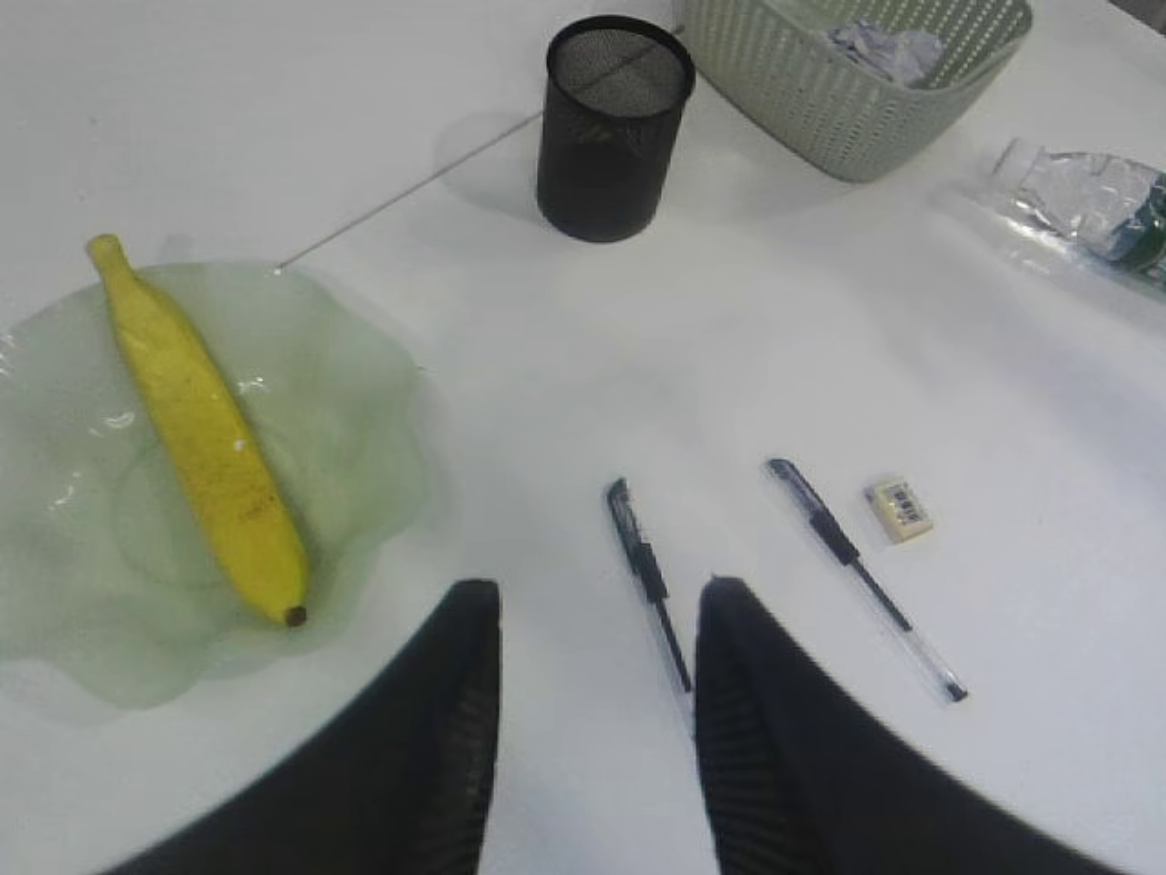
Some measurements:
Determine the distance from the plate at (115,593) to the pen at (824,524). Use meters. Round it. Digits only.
0.35

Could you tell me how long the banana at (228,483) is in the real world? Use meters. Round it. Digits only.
0.20

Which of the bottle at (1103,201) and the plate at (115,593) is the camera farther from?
bottle

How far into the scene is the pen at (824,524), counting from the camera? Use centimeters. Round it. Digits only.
48

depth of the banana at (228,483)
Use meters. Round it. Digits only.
0.42

